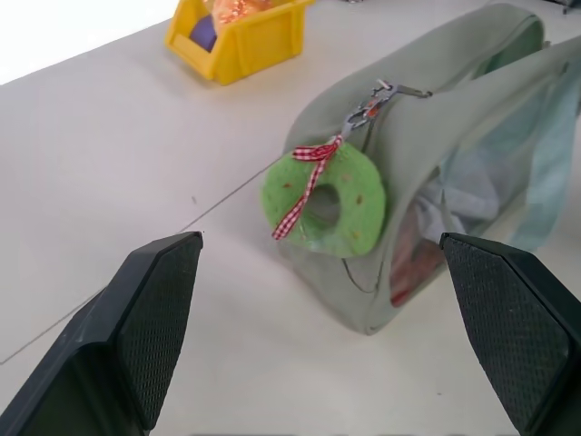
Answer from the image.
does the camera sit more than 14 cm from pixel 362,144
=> yep
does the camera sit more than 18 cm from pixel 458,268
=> nope
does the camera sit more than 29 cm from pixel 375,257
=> nope
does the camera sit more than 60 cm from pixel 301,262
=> nope
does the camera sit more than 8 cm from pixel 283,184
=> yep
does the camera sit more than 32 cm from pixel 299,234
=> nope
